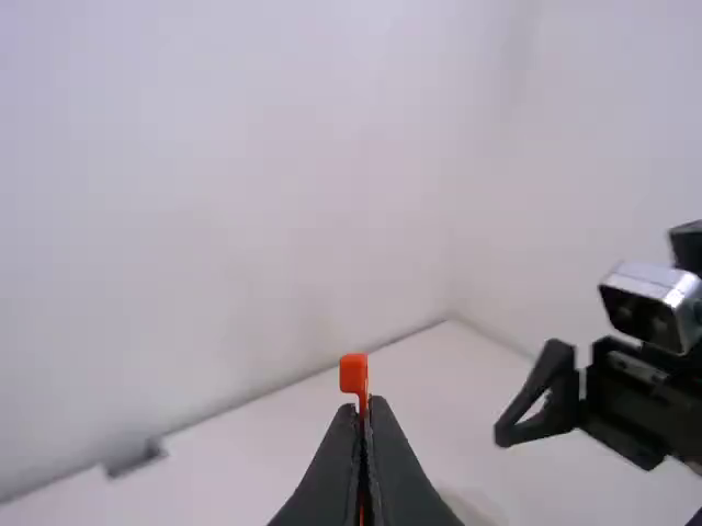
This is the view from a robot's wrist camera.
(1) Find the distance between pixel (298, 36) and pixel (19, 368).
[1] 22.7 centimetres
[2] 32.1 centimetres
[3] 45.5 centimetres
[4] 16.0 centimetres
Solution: 3
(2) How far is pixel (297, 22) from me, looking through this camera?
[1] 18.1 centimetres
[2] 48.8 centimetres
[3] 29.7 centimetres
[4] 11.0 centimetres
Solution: 2
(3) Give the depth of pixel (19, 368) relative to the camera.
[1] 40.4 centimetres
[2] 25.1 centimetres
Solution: 1
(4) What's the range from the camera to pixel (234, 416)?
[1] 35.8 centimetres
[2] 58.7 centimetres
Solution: 2
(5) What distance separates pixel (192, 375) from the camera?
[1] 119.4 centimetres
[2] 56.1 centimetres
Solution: 2
